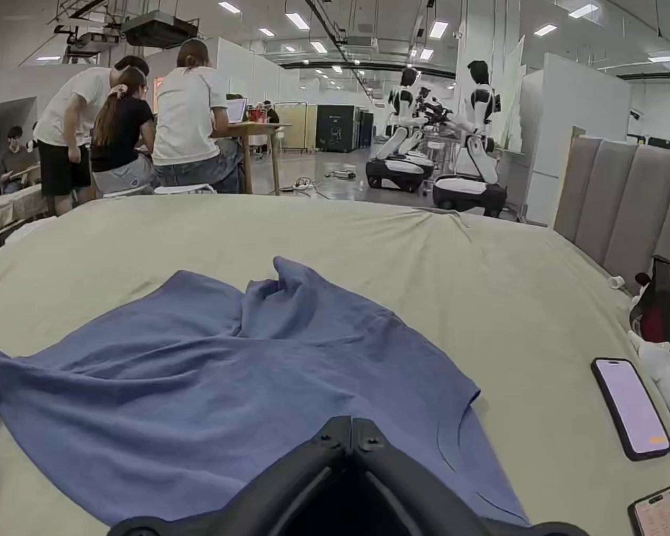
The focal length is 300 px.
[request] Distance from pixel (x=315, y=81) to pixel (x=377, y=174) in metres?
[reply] 5.03m
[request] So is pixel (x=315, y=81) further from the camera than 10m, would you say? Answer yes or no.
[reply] no
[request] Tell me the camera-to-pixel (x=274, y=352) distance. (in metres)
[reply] 0.31m
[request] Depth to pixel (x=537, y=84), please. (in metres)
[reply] 2.17m
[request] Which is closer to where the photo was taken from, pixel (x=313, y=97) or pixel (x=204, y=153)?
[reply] pixel (x=204, y=153)
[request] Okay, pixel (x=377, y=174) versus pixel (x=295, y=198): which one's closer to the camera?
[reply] pixel (x=295, y=198)
